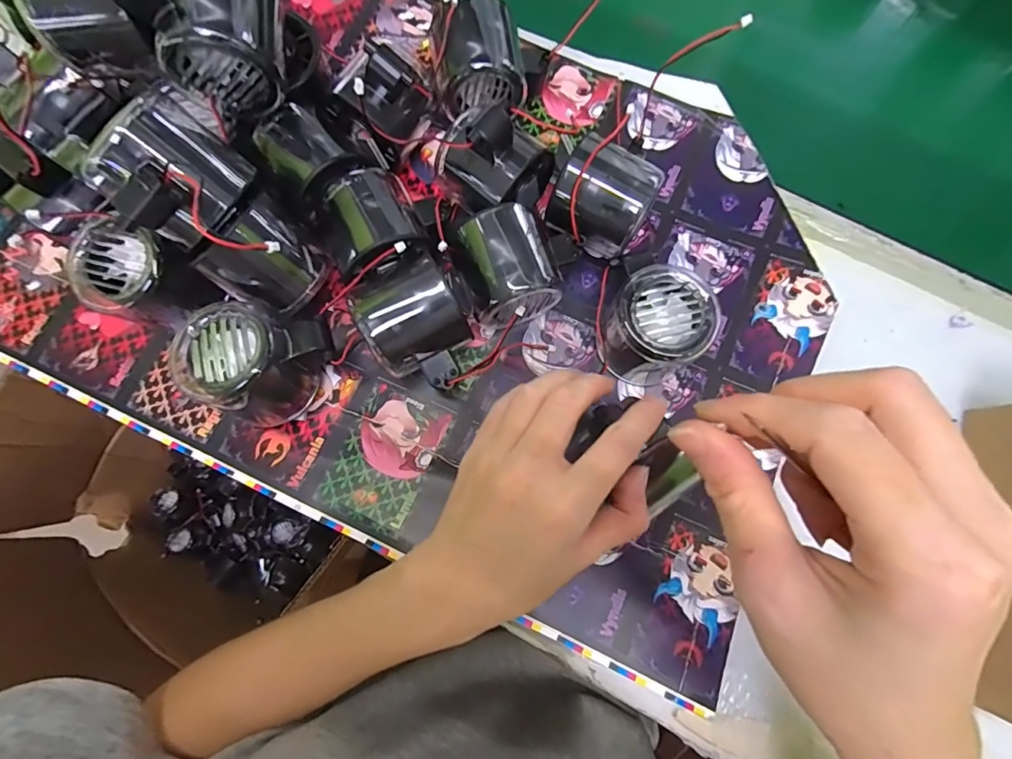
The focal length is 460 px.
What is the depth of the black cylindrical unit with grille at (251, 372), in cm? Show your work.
Opposite edges: (168, 359), (330, 359)
Physical size ≈ 9.2 cm
Size in the image = 330 - 168 = 162 px
Depth = focal length × physical size / size in the image = 460 × 9.2 / 162 = 26.1 cm
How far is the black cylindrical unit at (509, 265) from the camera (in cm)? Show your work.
Opposite edges: (490, 207), (525, 321)
Physical size ≈ 7.2 cm
Size in the image = √((525 - 490)² + (321 - 207)²) = 119 px
Depth = focal length × physical size / size in the image = 460 × 7.2 / 119 = 27.8 cm
